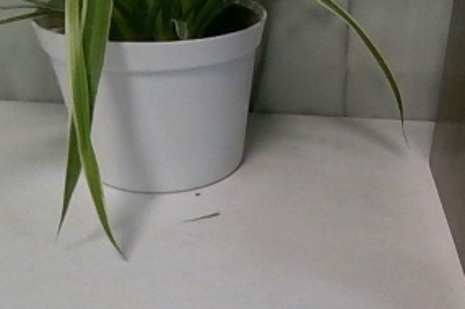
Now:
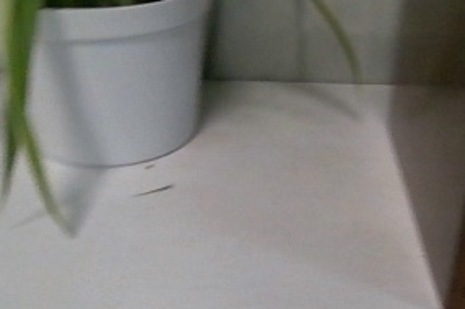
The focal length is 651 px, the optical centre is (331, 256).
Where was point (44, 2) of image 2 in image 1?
[108, 35]
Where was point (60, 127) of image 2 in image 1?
[116, 154]
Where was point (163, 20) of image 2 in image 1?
[217, 54]
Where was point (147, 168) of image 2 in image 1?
[195, 195]
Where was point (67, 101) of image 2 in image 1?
[124, 129]
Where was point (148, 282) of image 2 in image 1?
[197, 304]
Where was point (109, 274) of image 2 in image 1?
[159, 295]
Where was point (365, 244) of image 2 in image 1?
[408, 275]
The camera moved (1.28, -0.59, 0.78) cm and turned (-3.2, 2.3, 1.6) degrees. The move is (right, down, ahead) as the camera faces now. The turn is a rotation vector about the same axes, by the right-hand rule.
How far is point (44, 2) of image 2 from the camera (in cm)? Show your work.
Match in image 1: (108, 35)
Lens distortion: small
With the camera's turn undone = (108, 35) rotated by (3.2, -2.3, -1.6) degrees = (66, -3)
Disparity in x = 66 - 44 = 22 px
Pixels from centre = 66 - 331 = -265 px
Depth = (focal length * move right - pixels from centre * move ahead) / disparity = (651 * 1.28 - (-265) * 0.78) / 22 = (833.28 - (-206.7)) / 22 = 1039.98 / 22 = 47.3 cm
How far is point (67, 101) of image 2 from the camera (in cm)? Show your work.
Match in image 1: (124, 129)
Lens distortion: small
With the camera's turn undone = (124, 129) rotated by (3.2, -2.3, -1.6) degrees = (88, 95)
Disparity in x = 88 - 67 = 21 px
Pixels from centre = 88 - 331 = -243 px
Depth = (focal length * move right - pixels from centre * move ahead) / disparity = (651 * 1.28 - (-243) * 0.78) / 21 = (833.28 - (-189.54)) / 21 = 1022.82 / 21 = 48.7 cm
